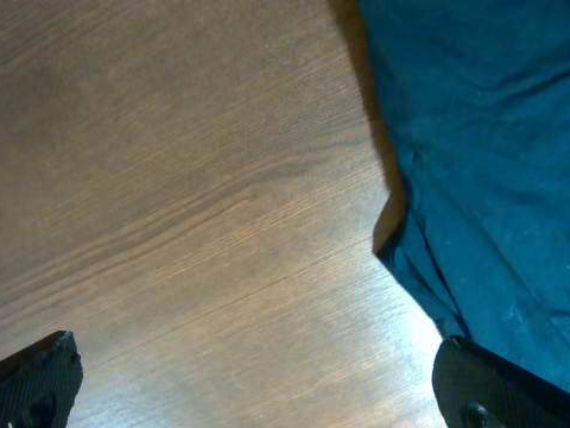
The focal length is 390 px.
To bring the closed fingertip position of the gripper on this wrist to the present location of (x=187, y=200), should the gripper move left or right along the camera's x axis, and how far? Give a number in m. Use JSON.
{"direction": "left", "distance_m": 0.074}

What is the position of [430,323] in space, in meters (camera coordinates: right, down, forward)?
(0.127, 0.097, 0.348)

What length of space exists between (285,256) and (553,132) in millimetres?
218

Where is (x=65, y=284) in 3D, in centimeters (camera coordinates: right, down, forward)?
(-19.1, 6.2, 32.1)

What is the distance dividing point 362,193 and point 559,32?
16.8 cm

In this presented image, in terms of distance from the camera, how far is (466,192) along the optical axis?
0.299 meters

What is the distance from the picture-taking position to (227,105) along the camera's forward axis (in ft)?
0.992

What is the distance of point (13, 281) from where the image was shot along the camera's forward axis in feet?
1.042

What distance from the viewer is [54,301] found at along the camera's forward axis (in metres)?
0.323

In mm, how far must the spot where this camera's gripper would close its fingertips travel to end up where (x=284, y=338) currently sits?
259

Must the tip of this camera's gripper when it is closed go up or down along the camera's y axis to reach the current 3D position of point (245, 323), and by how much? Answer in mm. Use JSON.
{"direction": "down", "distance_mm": 62}

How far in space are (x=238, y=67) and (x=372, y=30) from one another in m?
0.102

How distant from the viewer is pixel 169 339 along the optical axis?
0.336 metres

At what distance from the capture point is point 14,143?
297mm

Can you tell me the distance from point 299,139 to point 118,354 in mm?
248

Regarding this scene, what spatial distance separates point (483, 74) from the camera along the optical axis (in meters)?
0.275

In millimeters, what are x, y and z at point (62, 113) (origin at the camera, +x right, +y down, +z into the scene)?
(-179, -81, 295)

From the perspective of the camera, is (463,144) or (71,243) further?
(71,243)

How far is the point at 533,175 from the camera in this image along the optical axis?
29.6 centimetres

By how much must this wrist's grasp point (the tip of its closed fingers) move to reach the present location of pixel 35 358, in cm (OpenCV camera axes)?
(-4.3, -0.6, -2.2)

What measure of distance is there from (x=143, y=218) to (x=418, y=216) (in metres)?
0.222

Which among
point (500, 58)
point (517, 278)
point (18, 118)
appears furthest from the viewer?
point (517, 278)

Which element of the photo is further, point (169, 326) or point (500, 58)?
point (169, 326)

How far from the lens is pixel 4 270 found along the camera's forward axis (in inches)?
12.41

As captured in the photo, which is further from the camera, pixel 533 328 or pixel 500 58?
pixel 533 328

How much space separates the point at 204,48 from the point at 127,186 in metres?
0.126

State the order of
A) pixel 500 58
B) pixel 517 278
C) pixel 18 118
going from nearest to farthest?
pixel 500 58
pixel 18 118
pixel 517 278
